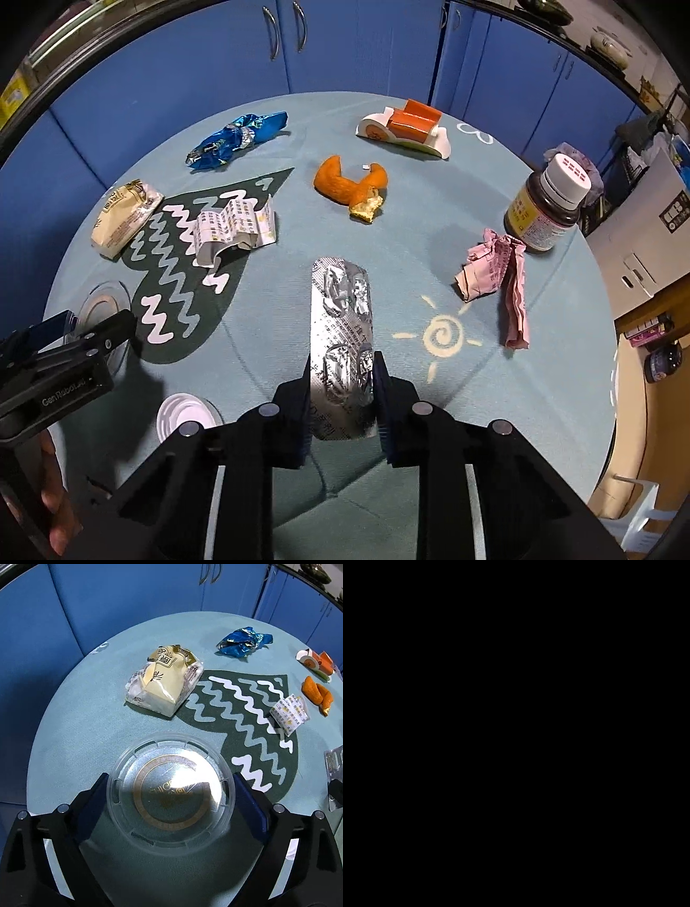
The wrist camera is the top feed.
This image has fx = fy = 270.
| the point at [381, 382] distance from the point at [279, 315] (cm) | 7.1 |
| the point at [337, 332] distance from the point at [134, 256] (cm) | 18.1 |
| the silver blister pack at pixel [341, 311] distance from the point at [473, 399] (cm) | 8.5 |
